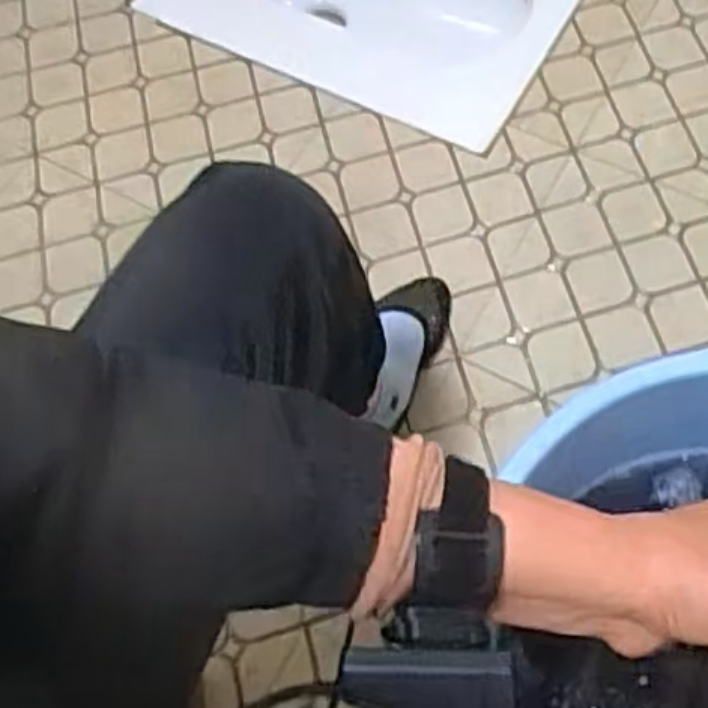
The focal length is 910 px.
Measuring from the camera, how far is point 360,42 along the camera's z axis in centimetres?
127.3

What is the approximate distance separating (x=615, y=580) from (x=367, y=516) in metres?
0.10

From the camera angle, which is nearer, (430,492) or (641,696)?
(430,492)

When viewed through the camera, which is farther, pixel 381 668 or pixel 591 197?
pixel 591 197

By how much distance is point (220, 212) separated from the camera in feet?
1.77

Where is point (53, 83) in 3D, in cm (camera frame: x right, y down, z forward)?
(-39.2, -35.8, 121.1)

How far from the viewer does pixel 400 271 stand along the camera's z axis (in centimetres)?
105.1

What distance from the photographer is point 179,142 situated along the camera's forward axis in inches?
45.74

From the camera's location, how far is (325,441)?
0.38 m

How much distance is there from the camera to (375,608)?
1.277 feet

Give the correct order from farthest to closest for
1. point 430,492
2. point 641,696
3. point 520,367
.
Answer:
1. point 520,367
2. point 641,696
3. point 430,492

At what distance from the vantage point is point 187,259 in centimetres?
52.8

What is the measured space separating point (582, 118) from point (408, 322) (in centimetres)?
36.7

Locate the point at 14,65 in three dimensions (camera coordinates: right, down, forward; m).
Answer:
(-0.450, -0.389, 1.234)

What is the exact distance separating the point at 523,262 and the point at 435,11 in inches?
19.76

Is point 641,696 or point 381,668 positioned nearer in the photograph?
point 381,668

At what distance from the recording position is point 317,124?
1.13 metres

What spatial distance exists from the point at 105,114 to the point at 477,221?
50.7cm

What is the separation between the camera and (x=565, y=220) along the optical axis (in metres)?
1.04

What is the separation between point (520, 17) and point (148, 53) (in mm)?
520

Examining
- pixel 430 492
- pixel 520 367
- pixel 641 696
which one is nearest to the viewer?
pixel 430 492

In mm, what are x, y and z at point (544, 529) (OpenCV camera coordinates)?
(79, 71, 379)

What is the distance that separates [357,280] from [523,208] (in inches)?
18.05
